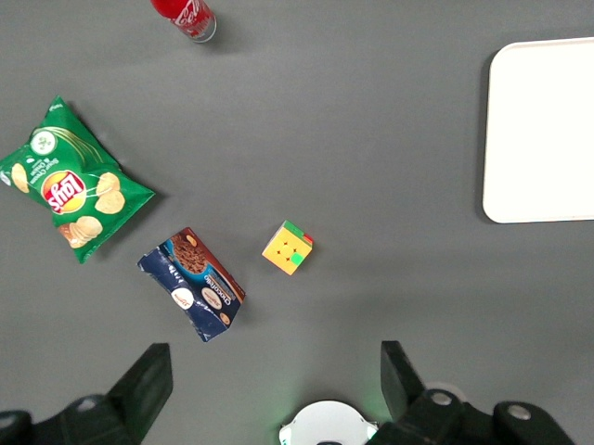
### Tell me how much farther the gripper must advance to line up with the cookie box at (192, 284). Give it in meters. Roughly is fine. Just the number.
0.32

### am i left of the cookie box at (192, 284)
nope

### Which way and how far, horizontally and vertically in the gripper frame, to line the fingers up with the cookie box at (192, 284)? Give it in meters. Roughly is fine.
0.13 to the left; 0.08 down

